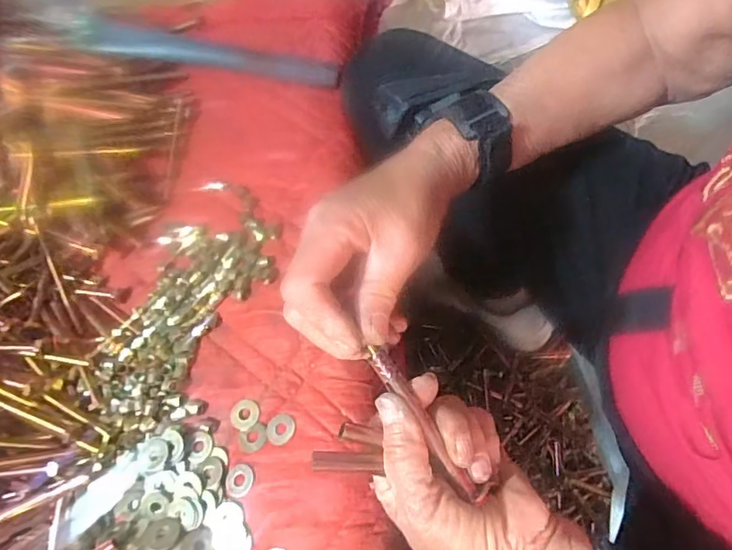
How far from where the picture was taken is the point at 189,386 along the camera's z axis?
415mm

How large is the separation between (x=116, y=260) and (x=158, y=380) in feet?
0.46

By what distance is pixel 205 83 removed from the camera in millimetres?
544

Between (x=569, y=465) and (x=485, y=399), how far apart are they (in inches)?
5.45

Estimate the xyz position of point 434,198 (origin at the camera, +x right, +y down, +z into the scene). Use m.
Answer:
(0.039, -0.043, 0.282)

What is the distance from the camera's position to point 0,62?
51.8cm

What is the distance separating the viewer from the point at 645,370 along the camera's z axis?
1.063 feet

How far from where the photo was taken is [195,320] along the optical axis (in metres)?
0.44

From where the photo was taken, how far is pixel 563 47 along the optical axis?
31.1 centimetres

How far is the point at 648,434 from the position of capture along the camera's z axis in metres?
0.32

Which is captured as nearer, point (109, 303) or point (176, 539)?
point (176, 539)

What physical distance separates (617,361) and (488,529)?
0.17 metres

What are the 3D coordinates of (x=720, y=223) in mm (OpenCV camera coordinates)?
(185, -27, 247)

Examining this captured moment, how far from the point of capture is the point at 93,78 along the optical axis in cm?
52.5

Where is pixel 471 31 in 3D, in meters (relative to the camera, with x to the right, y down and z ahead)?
(0.231, -0.528, 1.074)

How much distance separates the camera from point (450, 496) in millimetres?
251

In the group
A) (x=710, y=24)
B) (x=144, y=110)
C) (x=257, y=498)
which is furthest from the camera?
(x=144, y=110)

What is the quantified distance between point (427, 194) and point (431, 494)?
155 millimetres

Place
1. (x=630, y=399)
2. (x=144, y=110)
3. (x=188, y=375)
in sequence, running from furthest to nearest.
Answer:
1. (x=144, y=110)
2. (x=188, y=375)
3. (x=630, y=399)

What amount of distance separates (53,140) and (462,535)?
0.49 metres

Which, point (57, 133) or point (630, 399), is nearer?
point (630, 399)

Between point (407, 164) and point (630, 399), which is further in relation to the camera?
point (630, 399)

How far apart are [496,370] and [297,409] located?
438mm
